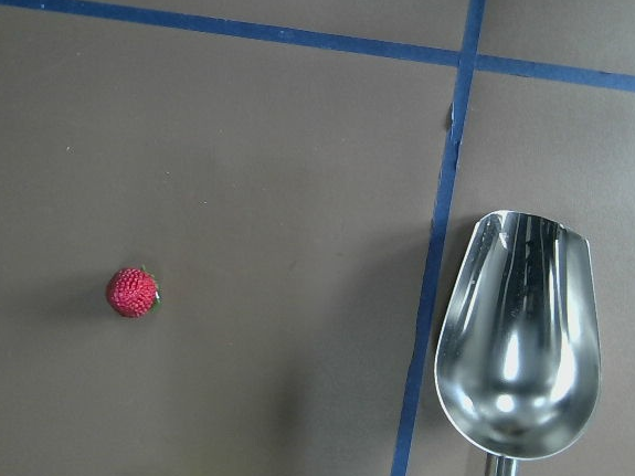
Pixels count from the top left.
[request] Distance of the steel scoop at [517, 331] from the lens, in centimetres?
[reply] Roughly 31.5 cm.
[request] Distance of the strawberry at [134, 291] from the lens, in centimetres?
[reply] Roughly 32.7 cm.
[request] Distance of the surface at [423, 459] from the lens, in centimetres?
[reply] Roughly 34.4 cm.
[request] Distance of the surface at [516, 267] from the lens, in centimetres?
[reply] Roughly 31.9 cm.
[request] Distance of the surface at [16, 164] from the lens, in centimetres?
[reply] Roughly 35.4 cm.
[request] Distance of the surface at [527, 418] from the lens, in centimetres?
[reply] Roughly 30.7 cm.
